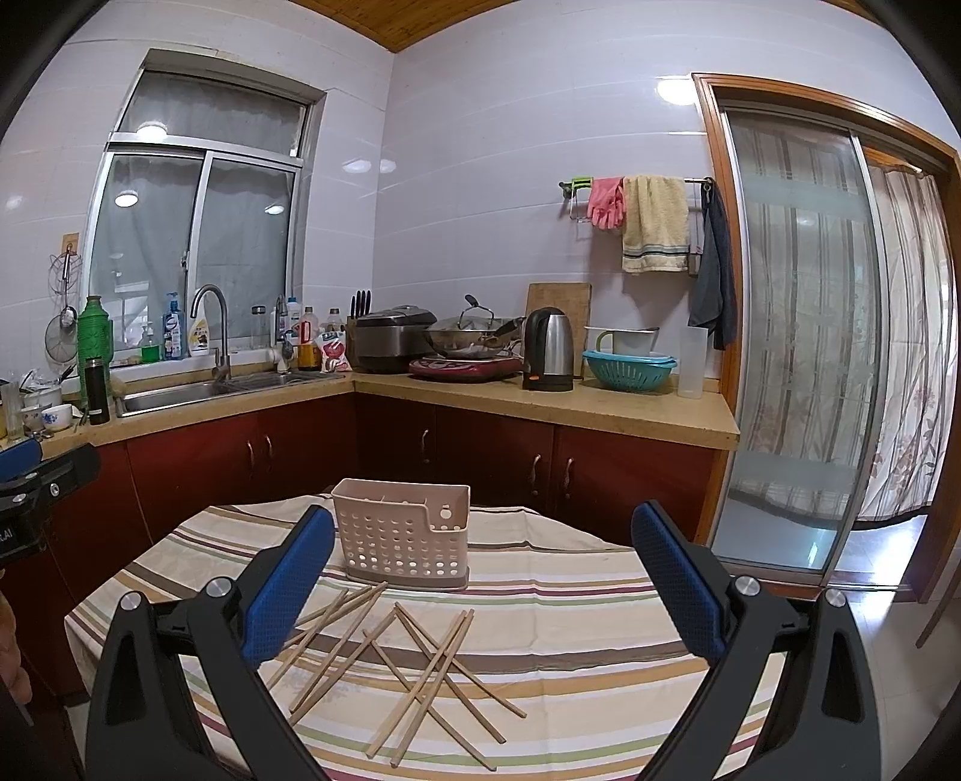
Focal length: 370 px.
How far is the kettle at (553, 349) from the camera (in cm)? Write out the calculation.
True size ≈ 13.9 cm
Edges: (523, 349), (572, 349)
Size in the image = 572 - 523 = 49 px
Distance = focal length · true size / size in the image = 370 · 13.9 / 49 = 105.0 cm
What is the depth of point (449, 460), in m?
1.02
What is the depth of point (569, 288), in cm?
129.7
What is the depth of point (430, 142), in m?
1.53
